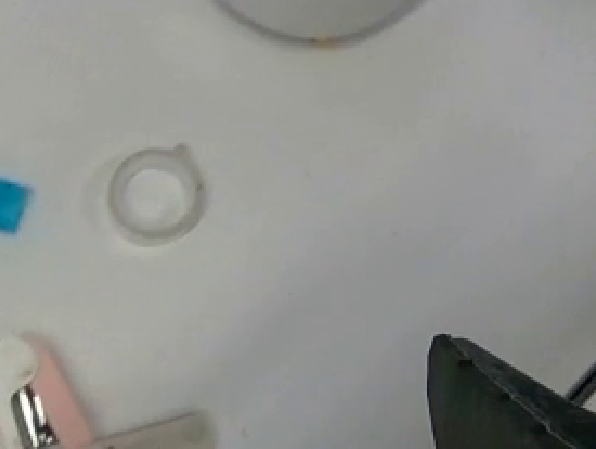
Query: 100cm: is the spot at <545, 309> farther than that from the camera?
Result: No
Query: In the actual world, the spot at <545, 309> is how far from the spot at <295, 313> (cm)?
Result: 15.7cm
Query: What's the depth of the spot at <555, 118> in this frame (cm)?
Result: 56.2cm
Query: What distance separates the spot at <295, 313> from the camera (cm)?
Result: 47.4cm
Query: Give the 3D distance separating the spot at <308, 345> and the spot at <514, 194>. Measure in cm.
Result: 16.7cm
